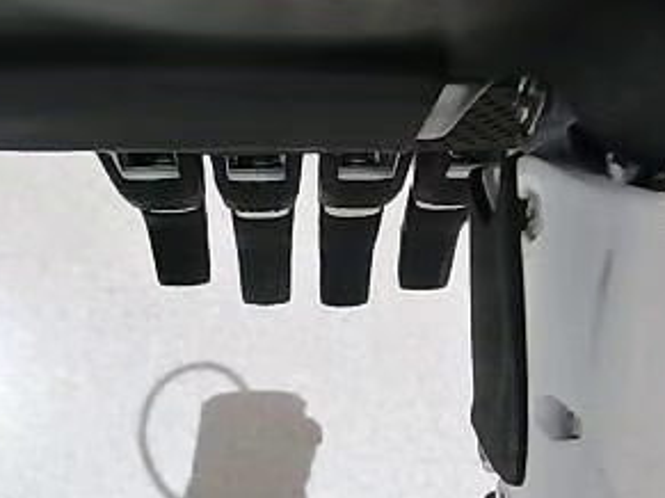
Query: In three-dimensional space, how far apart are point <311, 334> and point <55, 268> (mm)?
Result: Approx. 218 millimeters.
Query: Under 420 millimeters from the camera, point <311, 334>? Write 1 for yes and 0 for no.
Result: 0
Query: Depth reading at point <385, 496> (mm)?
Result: Approx. 558 millimeters.
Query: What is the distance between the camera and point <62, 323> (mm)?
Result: Approx. 587 millimeters.
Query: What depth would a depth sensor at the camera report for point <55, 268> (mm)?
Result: Approx. 608 millimeters.
